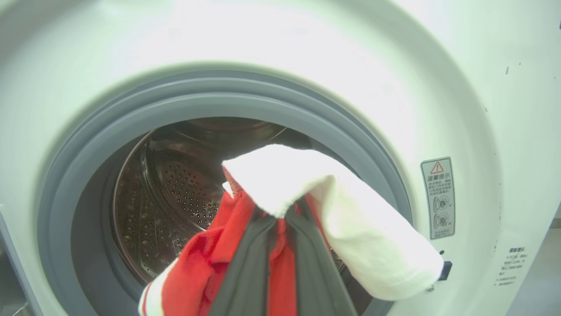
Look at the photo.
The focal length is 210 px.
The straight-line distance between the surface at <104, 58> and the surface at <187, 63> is 2.1 in.
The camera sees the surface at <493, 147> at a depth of 6.2 in.
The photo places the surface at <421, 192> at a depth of 7.1 in.
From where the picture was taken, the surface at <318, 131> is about 6.0 in away.
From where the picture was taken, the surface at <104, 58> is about 5.0 in away.
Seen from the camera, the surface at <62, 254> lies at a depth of 6.6 in.
